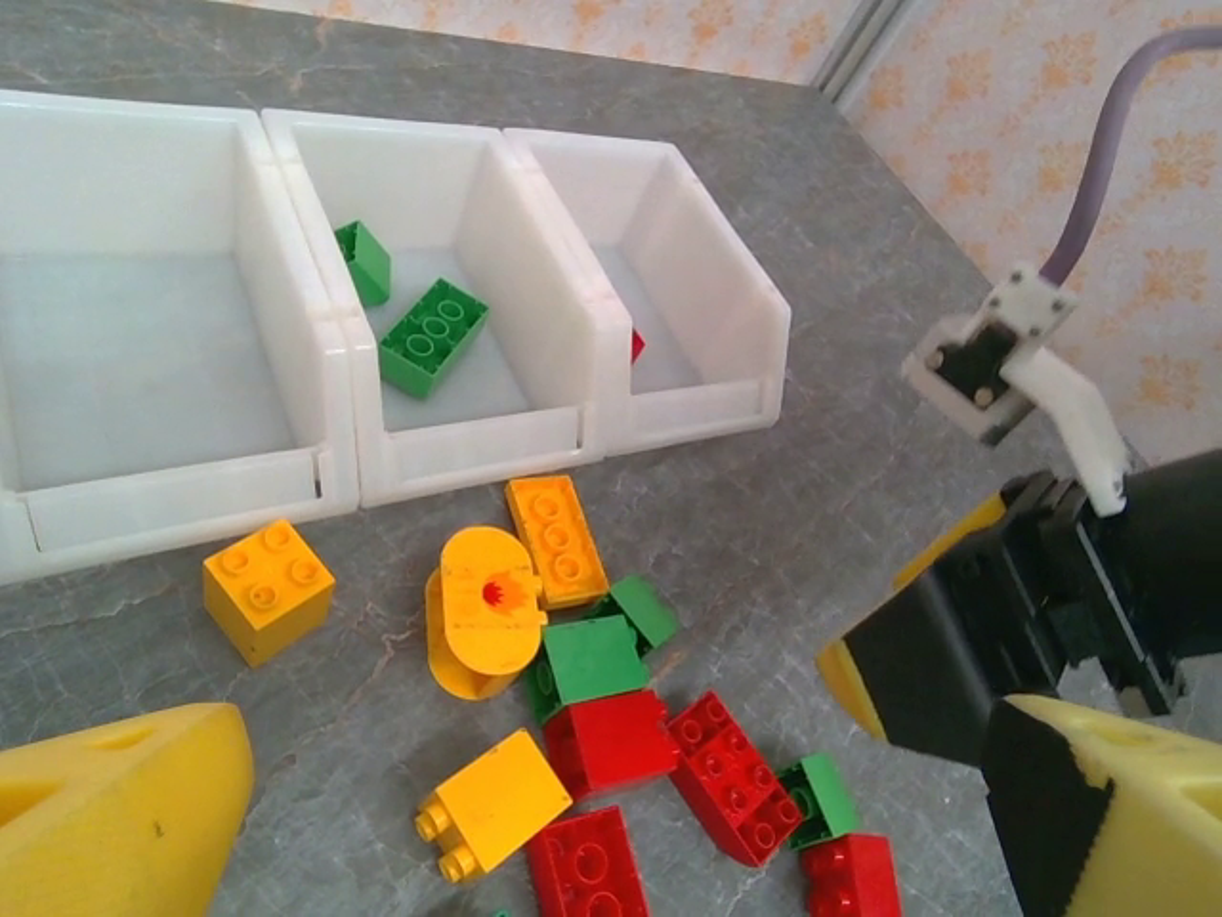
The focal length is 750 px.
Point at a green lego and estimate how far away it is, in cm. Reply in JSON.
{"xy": [812, 782], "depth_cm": 30.8}
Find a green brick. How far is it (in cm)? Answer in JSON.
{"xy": [426, 342], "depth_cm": 36.7}
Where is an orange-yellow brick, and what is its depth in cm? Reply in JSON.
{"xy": [270, 587], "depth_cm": 25.7}
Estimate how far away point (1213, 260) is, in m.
0.617
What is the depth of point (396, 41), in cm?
55.8
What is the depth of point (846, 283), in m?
0.614
